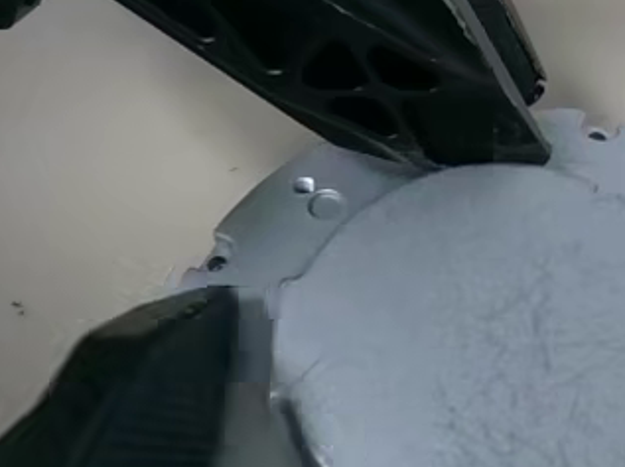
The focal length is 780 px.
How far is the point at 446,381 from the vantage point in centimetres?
9.0

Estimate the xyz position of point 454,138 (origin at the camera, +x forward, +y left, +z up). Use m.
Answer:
(0.106, -0.020, 0.013)

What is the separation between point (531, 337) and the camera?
3.58 inches

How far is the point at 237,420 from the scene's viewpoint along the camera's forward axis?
93mm

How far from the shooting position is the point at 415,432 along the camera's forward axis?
0.09m

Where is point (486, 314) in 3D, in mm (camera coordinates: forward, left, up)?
(93, -21, -10)

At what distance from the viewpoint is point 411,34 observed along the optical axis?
9.1 cm

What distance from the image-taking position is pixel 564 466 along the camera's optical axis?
0.270ft

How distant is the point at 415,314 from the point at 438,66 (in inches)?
1.22

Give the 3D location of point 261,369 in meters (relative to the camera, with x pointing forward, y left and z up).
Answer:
(0.096, 0.006, -0.017)

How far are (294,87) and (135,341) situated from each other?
4.0cm

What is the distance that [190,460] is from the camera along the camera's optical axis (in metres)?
0.08

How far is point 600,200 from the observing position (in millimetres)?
99

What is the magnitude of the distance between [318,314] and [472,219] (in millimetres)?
23

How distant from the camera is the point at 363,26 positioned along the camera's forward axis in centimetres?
8.8

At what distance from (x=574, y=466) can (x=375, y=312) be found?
0.03 meters

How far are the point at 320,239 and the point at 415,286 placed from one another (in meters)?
0.02
